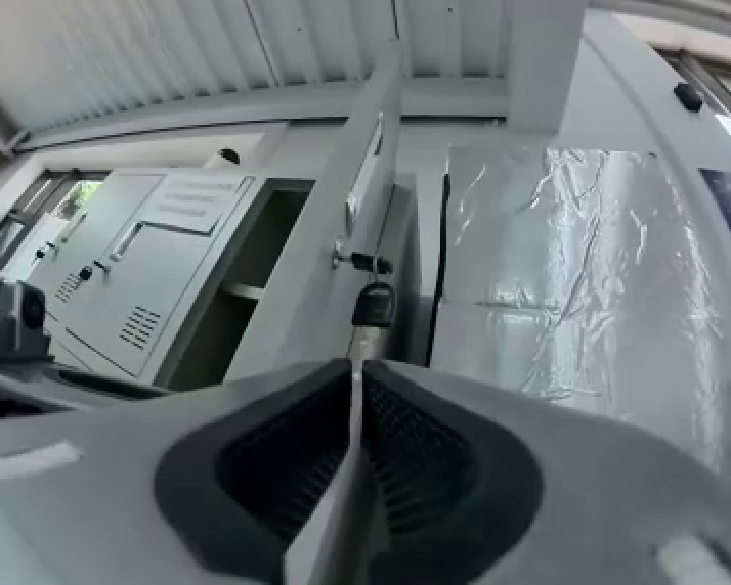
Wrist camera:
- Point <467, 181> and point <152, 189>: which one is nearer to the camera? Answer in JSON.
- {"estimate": "point <467, 181>"}
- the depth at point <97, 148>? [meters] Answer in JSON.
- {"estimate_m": 1.889}
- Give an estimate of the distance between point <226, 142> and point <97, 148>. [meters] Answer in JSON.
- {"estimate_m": 1.518}
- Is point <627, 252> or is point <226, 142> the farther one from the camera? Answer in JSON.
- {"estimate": "point <226, 142>"}
